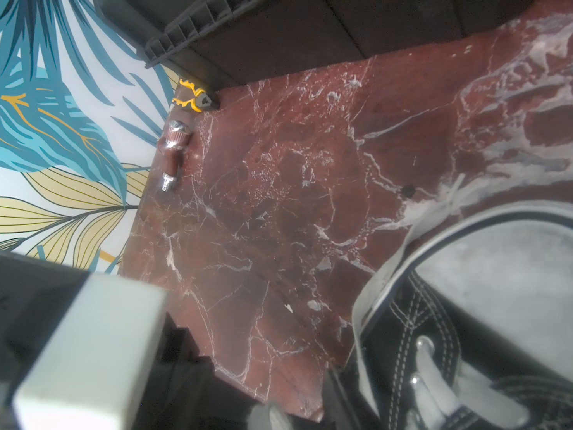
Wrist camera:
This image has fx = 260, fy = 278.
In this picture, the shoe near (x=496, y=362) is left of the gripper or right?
right

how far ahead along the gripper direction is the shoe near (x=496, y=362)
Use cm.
0.8

